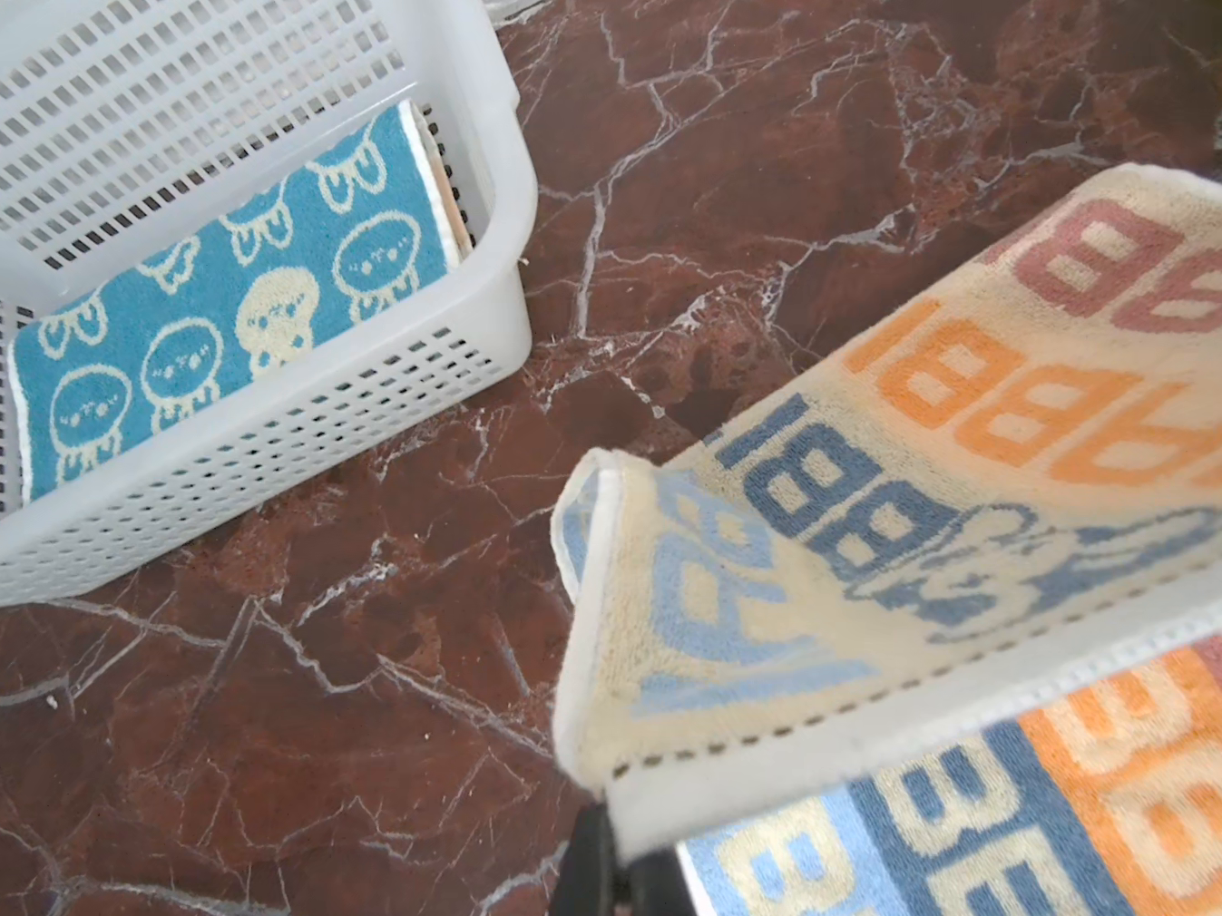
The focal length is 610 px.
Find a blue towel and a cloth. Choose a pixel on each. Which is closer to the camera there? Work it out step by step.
Blue towel: at (193, 326), depth ≈ 32.7 cm
Cloth: at (1204, 855), depth ≈ 19.3 cm
Comparison: 19.3 < 32.7
Closer to the camera: cloth
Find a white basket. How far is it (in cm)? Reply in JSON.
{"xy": [139, 100], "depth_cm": 32.5}
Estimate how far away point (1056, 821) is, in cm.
20.3
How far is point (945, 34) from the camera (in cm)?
29.2
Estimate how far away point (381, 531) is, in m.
0.30
